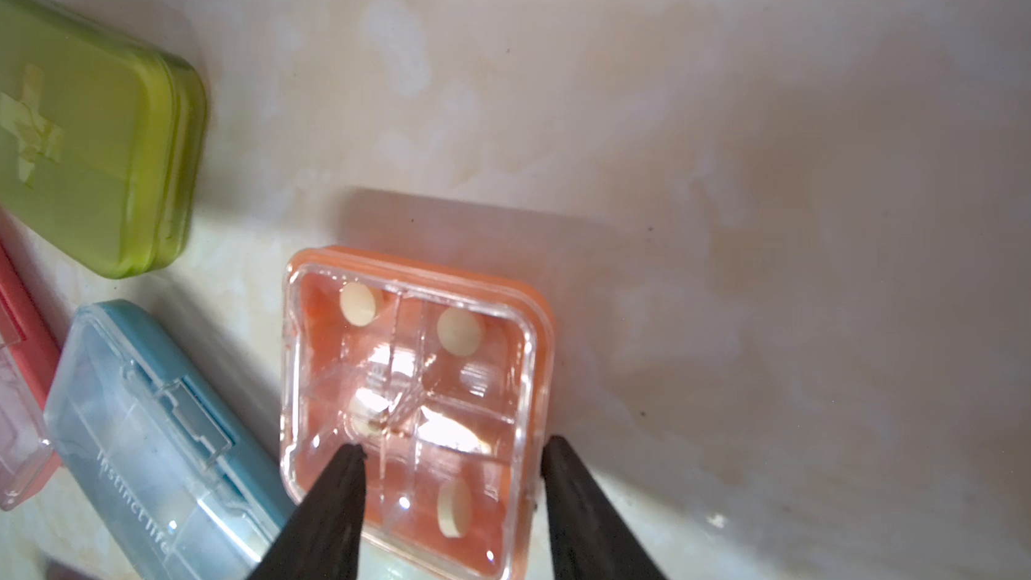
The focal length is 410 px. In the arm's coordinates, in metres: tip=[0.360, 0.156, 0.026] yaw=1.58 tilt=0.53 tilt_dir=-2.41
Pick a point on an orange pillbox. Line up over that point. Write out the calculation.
Orange pillbox: at (414, 417)
Where the gripper would land: (459, 470)
Offset right in the image ≈ -0.012 m
Offset up in the image ≈ 0.009 m
Image right, in the arm's axes = (cos(yaw), sin(yaw)) = (cos(1.58), sin(1.58)) = (-0.009, 1.000)
Image up, in the arm's axes = (-sin(yaw), cos(yaw)) = (-1.000, -0.009)
Move = offset right · image right + offset up · image up = -0.012 · (-0.009, 1.000) + 0.009 · (-1.000, -0.009) = (-0.009, -0.012) m
Target = tip + move = (0.360, 0.156) + (-0.009, -0.012) = (0.351, 0.144) m
Distance to move = √((-0.009)² + (-0.012)²) = 0.015 m
Lined up before moving (within 0.02 m)? 0.015 < 0.02, so yes
